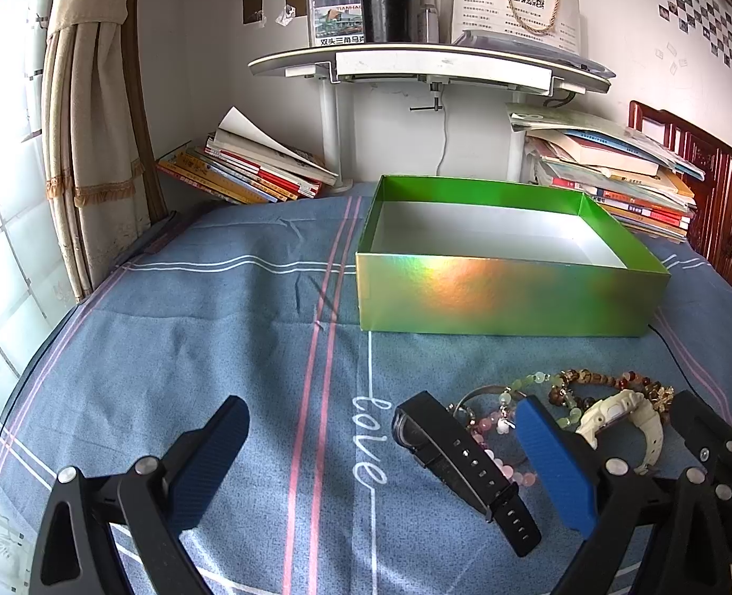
[request] What's the distance from my viewpoint to point 524,336?
[reply] 252 mm
[request] Report the depth value at point 644,172.
[reply] 340 mm
[request] From this vantage point, how far off is point 115,353?
[reply] 258 mm
[request] closer to camera: point 186,512 or point 536,440?
[reply] point 186,512
